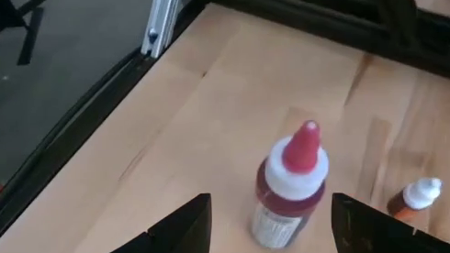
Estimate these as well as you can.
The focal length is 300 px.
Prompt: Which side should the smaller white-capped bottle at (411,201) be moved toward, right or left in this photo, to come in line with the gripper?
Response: left

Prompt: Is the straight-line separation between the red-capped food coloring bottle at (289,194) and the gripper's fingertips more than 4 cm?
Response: Nope.

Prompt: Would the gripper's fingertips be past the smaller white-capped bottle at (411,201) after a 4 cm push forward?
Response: Nope.

